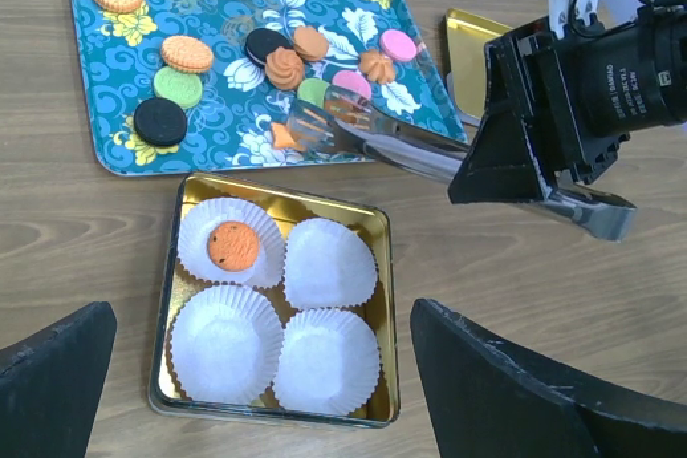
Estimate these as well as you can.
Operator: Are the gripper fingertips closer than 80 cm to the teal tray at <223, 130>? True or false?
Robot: true
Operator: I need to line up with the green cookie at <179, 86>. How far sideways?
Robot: left: 7.5 cm
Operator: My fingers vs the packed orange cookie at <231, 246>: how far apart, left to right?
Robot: left: 2.6 cm
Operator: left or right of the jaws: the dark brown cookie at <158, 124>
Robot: left
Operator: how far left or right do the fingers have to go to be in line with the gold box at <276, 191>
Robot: right: 1.0 cm
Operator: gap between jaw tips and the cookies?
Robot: ~38.5 cm
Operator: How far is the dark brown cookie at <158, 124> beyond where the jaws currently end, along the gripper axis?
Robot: ~28.0 cm
